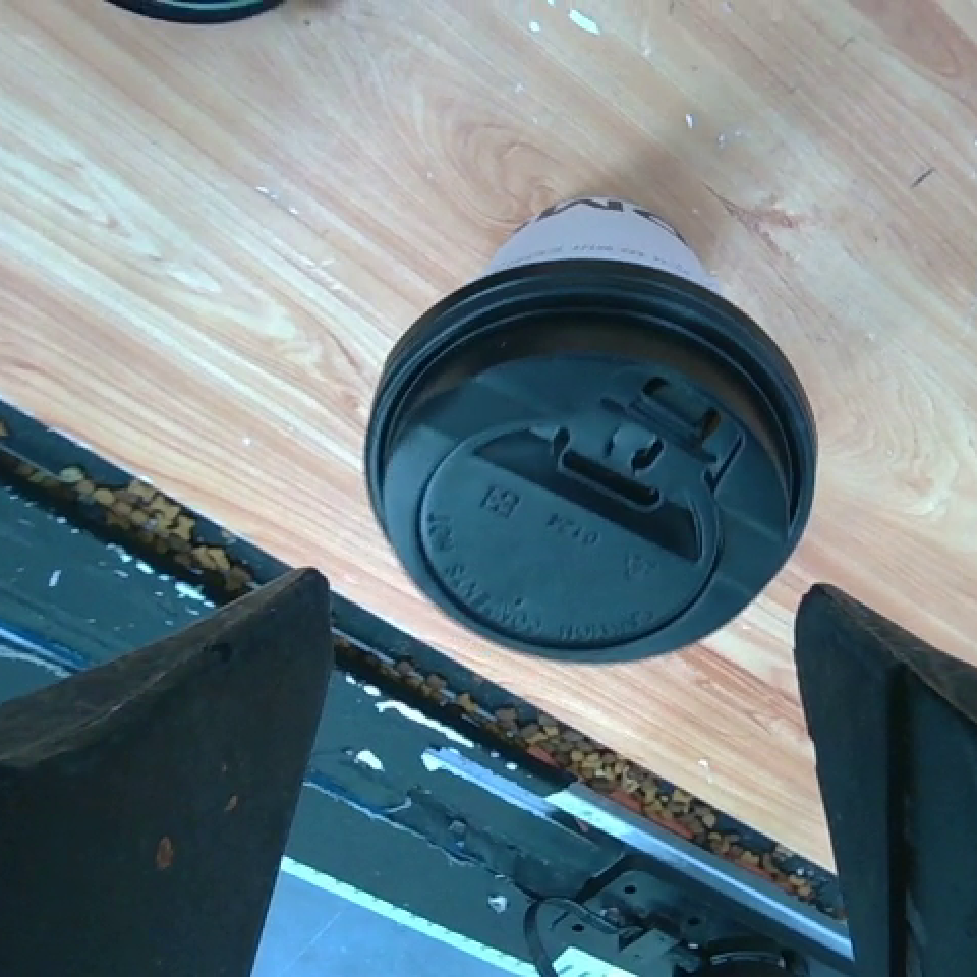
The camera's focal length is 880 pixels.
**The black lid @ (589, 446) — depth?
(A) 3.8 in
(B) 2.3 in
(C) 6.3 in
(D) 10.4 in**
C

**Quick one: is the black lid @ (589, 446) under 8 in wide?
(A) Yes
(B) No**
A

